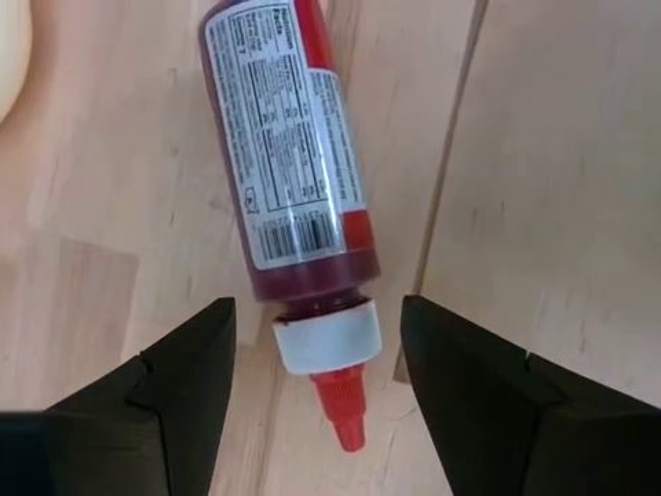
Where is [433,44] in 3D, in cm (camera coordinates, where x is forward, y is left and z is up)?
(13.9, -3.1, 6.2)

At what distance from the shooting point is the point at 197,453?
0.240 ft

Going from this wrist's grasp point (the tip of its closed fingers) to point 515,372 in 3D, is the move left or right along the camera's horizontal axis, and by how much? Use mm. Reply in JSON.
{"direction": "right", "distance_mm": 28}

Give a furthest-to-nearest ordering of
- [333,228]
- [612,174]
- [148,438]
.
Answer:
[612,174] → [333,228] → [148,438]

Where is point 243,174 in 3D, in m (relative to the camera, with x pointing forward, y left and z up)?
(0.111, 0.022, 0.019)

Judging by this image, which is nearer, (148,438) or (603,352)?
(148,438)

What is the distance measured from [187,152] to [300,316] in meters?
0.07

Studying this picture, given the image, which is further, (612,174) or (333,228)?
(612,174)

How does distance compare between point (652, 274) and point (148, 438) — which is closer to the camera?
point (148, 438)

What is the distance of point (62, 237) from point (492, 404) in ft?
0.47

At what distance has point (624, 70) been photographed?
0.14 metres

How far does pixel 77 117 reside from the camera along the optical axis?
14.5 centimetres

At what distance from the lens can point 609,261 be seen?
0.455 feet

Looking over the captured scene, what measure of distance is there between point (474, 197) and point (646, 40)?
0.07m

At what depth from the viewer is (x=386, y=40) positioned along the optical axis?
0.14 m

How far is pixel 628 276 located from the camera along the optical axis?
5.45 inches

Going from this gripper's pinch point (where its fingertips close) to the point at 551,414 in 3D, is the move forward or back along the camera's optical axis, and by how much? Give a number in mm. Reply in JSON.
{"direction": "back", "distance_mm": 50}

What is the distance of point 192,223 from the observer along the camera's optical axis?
14.4 cm

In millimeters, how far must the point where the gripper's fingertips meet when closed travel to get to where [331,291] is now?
7

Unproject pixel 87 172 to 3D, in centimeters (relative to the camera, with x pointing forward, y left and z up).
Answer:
(14.5, 8.3, 2.6)

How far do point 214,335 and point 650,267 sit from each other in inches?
5.04

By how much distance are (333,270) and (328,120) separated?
38mm

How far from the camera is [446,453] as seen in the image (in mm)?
88

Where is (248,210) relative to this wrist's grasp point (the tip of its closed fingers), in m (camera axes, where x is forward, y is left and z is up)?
(0.002, 0.021, 0.027)

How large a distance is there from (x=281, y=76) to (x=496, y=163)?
7.1 centimetres

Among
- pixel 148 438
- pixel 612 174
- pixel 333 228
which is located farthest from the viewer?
pixel 612 174

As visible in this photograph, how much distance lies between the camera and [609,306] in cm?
13.9
